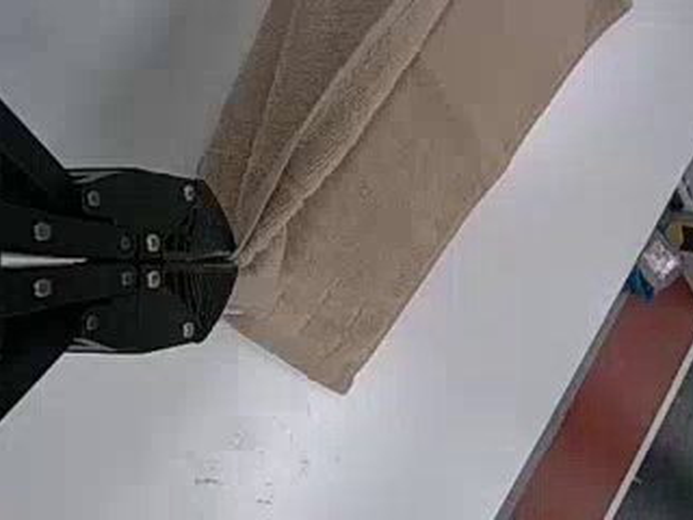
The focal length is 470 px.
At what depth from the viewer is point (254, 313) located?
0.301m

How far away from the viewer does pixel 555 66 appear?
381 millimetres

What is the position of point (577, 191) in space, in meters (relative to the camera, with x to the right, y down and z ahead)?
(0.224, -0.066, 0.435)

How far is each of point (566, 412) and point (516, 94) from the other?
1987mm

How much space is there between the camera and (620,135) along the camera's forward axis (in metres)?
0.449

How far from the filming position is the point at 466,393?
42.1 centimetres

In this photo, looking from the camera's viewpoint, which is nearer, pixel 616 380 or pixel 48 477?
pixel 48 477

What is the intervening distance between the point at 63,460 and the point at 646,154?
565 millimetres

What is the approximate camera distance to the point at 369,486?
38.6 cm

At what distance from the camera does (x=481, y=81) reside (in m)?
0.350

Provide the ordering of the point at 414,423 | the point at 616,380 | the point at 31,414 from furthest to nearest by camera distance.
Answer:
1. the point at 616,380
2. the point at 414,423
3. the point at 31,414

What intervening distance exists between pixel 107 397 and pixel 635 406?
2685 mm

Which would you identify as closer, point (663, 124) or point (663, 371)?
point (663, 124)

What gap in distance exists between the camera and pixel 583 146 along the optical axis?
42.5 centimetres

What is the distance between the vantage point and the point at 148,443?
11.59 inches

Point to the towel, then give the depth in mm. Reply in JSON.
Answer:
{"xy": [393, 196], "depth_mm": 336}

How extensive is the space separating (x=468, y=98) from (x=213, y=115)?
0.614ft

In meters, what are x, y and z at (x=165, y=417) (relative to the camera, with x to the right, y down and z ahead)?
(-0.109, 0.095, 0.297)
